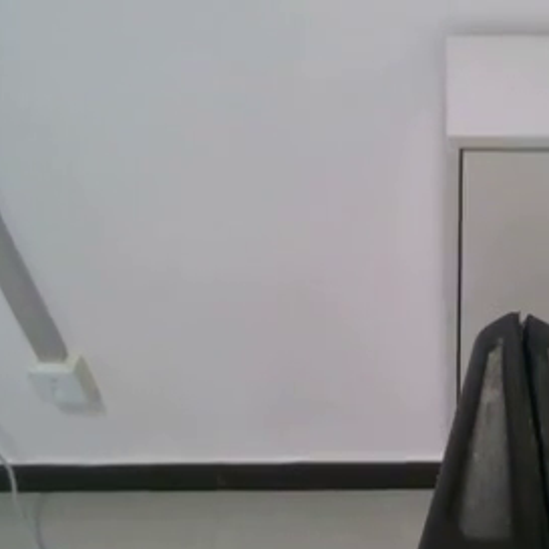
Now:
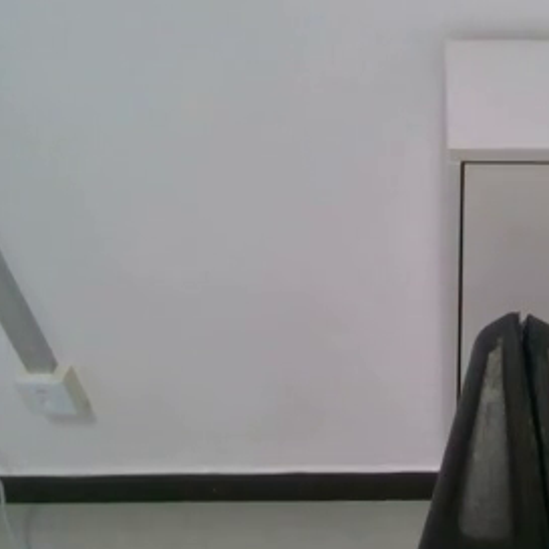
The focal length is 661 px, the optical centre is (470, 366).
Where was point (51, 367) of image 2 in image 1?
[62, 356]
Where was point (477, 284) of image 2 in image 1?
[476, 273]
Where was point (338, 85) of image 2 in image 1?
[343, 80]
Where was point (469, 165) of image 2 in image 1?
[468, 153]
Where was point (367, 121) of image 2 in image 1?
[370, 115]
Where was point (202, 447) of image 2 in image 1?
[208, 437]
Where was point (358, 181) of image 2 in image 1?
[362, 174]
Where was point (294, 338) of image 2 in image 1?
[299, 329]
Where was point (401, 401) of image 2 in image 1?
[403, 391]
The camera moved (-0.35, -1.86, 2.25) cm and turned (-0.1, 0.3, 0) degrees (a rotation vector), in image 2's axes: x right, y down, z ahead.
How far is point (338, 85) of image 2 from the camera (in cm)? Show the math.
Match in image 1: (343, 80)
Lens distortion: small
With the camera's turn undone = (343, 80) rotated by (0.1, -0.3, 0) degrees = (339, 78)
Parallax in y = 78 - 85 = -7 px, too small to triangulate
Depth by eye ≈ 76.9 cm
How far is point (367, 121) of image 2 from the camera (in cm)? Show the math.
Match in image 1: (370, 115)
Lens distortion: small
With the camera's turn undone = (370, 115) rotated by (0.1, -0.3, 0) degrees = (366, 113)
Parallax in y = 113 - 121 = -8 px, too small to triangulate
Depth by eye ≈ 79.7 cm
